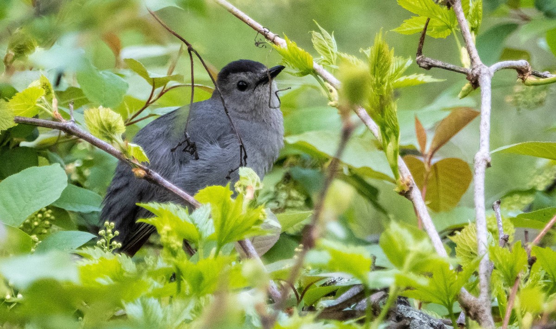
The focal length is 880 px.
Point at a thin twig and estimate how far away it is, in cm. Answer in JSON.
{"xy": [317, 212], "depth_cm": 43.2}
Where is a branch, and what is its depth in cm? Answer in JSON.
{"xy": [138, 173], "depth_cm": 59.3}
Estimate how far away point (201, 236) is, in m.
0.510
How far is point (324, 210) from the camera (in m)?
0.432
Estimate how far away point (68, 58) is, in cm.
47.6
